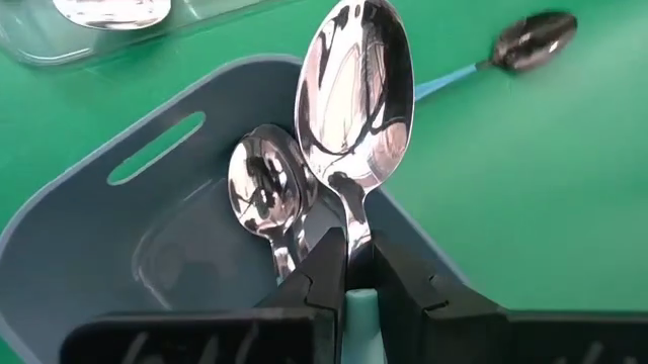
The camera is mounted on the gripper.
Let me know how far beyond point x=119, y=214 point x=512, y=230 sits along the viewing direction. 8.0 cm
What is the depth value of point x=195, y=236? 18.7 cm
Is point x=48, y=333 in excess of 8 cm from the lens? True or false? true
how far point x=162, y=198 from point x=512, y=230 23.4 cm
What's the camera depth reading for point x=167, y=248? 18.2 cm
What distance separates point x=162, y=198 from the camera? 17.8 cm
